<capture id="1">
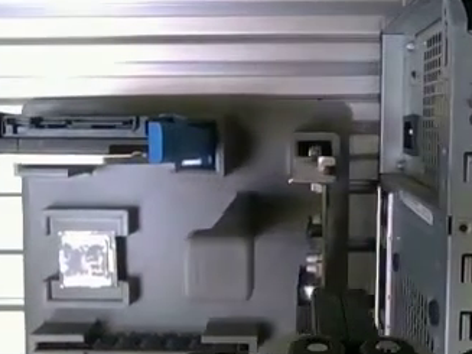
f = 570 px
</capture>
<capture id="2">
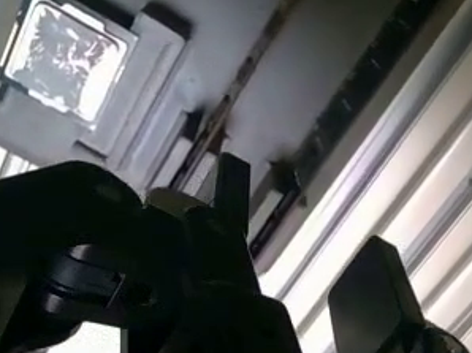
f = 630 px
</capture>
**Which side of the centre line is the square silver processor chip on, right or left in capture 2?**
left

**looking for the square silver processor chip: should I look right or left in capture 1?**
left

